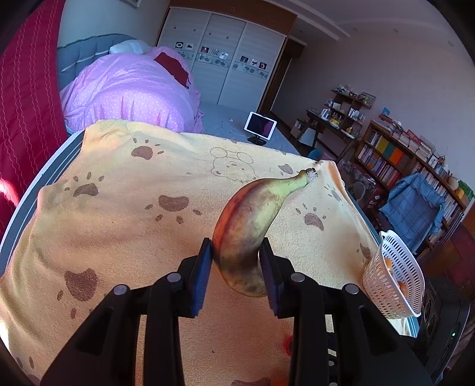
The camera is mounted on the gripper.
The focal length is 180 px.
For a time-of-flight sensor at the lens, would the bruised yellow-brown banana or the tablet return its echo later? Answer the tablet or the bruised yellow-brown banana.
the tablet
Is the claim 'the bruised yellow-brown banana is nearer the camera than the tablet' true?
yes
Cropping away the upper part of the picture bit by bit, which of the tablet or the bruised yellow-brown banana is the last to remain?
the bruised yellow-brown banana
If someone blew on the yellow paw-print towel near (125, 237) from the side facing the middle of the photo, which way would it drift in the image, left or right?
left
